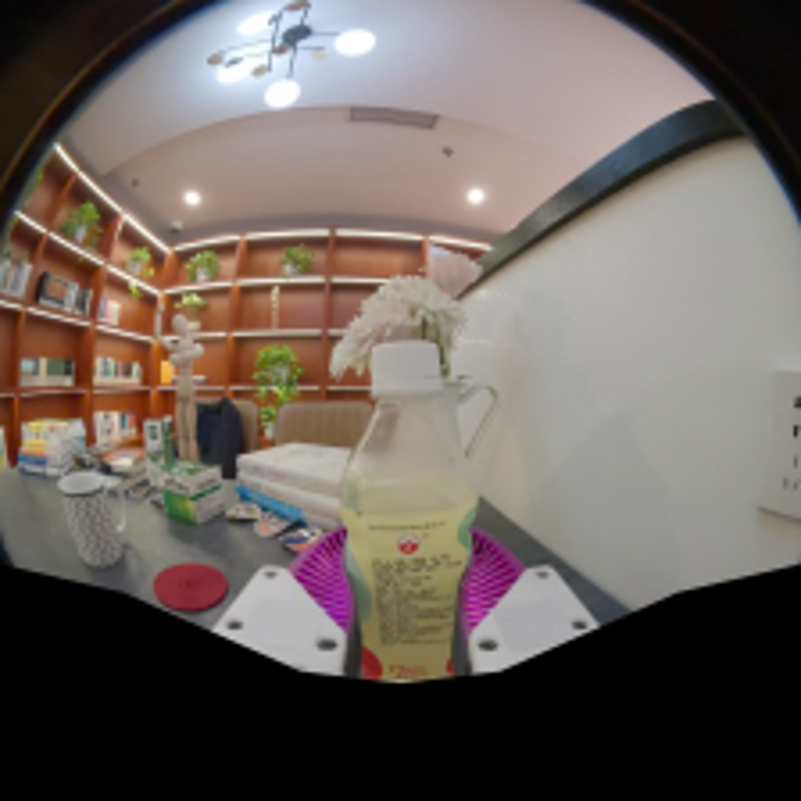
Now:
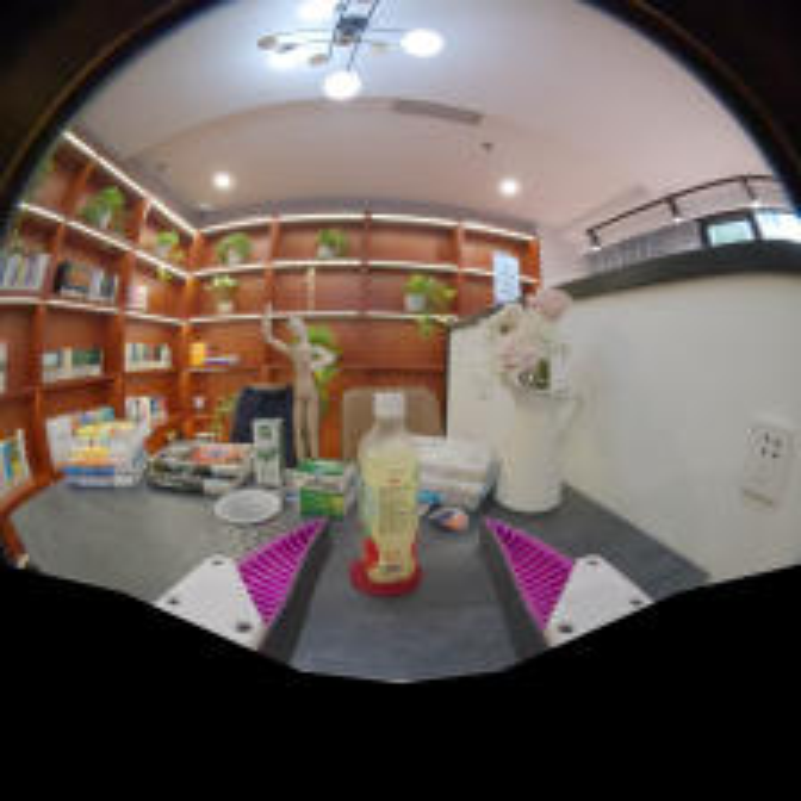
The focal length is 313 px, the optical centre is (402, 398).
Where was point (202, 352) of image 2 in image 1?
[170, 370]
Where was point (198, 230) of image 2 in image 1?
[171, 248]
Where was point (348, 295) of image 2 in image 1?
[312, 313]
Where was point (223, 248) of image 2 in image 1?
[193, 266]
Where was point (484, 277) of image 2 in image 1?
hidden
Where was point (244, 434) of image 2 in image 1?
hidden
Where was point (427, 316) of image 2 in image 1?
hidden
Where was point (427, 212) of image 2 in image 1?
[393, 227]
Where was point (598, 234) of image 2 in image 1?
hidden
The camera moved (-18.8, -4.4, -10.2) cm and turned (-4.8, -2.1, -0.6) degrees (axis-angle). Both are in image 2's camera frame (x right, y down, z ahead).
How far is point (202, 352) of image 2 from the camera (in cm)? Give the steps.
In image 1: (170, 370)
Lens distortion: too large to triangulate
Estimated depth ≈ 224.0 cm
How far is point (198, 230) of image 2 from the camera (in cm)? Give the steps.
In image 1: (171, 248)
Lens distortion: too large to triangulate
Estimated depth ≈ 207.3 cm
